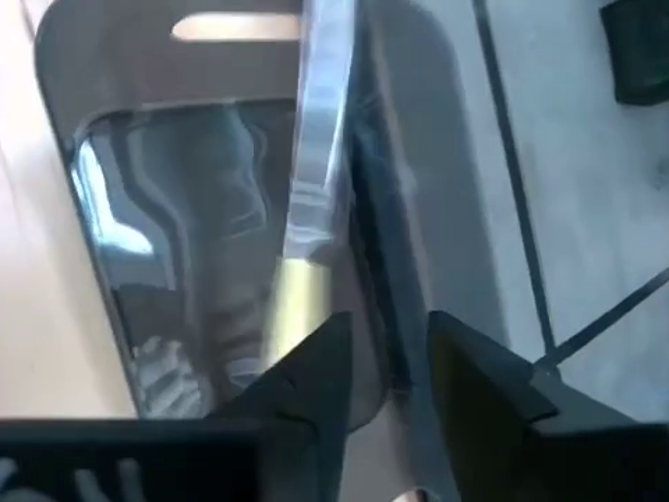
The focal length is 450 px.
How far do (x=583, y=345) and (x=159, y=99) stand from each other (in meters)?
2.133

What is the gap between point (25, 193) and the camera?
16.6 cm

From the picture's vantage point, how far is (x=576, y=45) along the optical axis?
1982 millimetres

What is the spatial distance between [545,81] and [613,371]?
1351mm

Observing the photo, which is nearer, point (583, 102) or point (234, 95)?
point (234, 95)

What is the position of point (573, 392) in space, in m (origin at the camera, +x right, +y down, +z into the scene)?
(0.036, 0.021, 0.065)

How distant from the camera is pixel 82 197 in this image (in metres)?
0.175

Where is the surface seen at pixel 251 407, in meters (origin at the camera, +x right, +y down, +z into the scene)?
(-0.011, 0.021, 0.062)

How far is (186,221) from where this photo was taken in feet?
0.643

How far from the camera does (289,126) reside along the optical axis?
0.733ft

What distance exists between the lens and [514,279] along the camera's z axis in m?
1.715

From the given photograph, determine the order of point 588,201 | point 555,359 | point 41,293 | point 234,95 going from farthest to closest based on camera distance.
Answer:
point 588,201, point 555,359, point 234,95, point 41,293

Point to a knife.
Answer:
(312, 181)

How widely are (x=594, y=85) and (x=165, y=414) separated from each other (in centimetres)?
241.6

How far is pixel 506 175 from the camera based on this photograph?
1712 mm

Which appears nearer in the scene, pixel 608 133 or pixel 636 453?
pixel 636 453

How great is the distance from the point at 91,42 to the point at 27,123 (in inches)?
1.60

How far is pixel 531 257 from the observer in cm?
175.9
